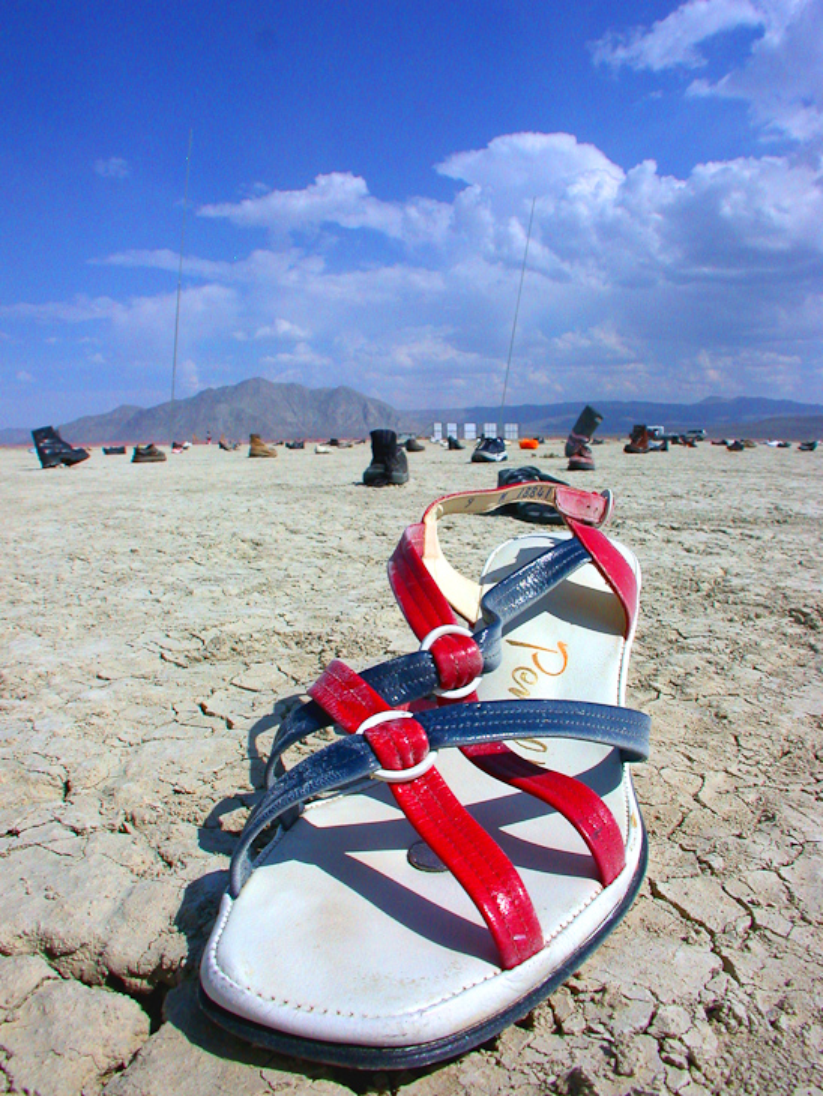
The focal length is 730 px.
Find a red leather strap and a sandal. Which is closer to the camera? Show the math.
Red leather strap: at (500, 755), depth: about 20.2 cm
Sandal: at (445, 808), depth: about 17.5 cm
Compare the depths: 17.5 < 20.2
Answer: sandal
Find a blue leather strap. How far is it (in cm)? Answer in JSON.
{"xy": [440, 736], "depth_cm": 17.8}
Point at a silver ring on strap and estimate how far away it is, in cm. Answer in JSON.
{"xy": [397, 772], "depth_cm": 17.4}
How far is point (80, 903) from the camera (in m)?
0.200
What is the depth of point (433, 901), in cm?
17.5
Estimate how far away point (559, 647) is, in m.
0.274
